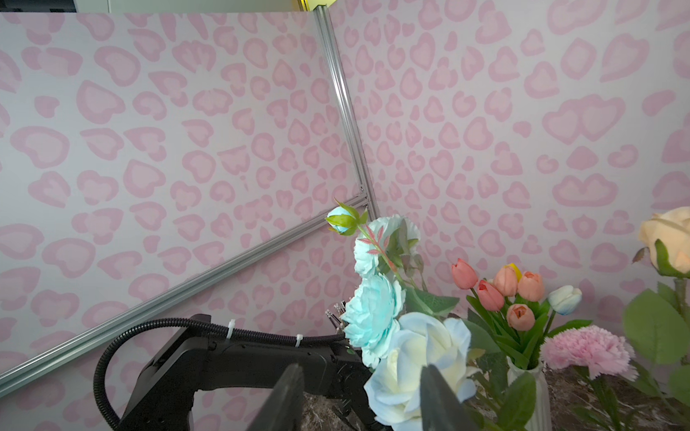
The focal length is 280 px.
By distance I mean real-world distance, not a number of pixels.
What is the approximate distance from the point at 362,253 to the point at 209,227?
1.828 ft

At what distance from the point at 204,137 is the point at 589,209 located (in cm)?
85.5

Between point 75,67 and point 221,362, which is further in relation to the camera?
point 75,67

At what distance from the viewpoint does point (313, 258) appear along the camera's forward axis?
0.884m

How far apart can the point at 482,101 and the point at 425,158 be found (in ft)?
0.665

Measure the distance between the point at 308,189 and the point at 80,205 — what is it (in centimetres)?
50.2

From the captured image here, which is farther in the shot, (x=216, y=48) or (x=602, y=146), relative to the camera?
(x=216, y=48)

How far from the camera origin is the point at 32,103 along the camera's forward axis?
530mm

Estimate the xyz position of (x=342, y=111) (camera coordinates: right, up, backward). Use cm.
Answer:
(-0.5, 31.3, -91.0)

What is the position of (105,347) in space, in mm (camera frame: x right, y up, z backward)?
(-488, -252, -589)

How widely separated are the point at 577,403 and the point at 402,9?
35.19 inches

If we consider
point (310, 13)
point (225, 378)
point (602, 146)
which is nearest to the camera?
point (225, 378)

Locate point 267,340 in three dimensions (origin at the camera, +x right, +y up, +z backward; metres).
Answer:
(-0.105, -0.160, -0.385)

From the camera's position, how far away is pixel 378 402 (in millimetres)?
189

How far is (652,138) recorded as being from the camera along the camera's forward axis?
0.434 m

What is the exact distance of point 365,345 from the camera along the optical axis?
0.734 ft

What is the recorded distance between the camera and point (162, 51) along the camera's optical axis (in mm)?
638

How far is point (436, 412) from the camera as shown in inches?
2.83

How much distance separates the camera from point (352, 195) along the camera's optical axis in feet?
3.165

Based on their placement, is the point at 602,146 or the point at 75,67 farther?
the point at 75,67

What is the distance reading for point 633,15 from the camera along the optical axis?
0.412 metres

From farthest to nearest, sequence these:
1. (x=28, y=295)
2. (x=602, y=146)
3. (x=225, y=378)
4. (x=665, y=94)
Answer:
(x=28, y=295) → (x=602, y=146) → (x=665, y=94) → (x=225, y=378)

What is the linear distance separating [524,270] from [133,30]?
101.1 centimetres
